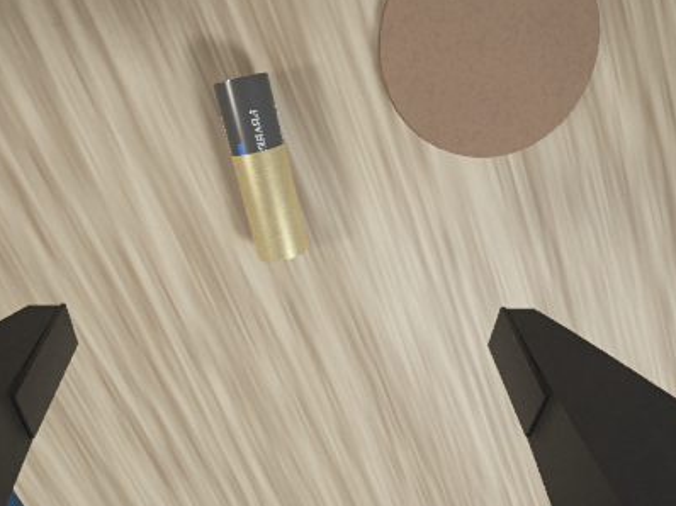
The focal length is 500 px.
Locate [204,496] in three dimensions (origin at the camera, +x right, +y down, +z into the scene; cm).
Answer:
(-6.3, 11.4, 24.2)

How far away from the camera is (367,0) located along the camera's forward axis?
18.6cm

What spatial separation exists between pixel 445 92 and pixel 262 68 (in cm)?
7.4

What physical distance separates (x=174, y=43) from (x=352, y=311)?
0.439ft

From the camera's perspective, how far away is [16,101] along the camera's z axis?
176 mm

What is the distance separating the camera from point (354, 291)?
0.223 meters

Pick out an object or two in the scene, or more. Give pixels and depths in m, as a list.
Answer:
- battery (262, 167): 0.179 m
- coaster (488, 38): 0.195 m

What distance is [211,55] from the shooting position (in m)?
0.183

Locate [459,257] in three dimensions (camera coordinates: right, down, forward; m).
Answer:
(0.054, 0.001, 0.227)

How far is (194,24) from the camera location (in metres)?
0.178

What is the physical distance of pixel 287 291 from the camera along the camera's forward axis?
0.218 meters

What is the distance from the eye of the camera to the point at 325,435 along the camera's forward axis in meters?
0.243

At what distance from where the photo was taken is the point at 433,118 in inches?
7.92
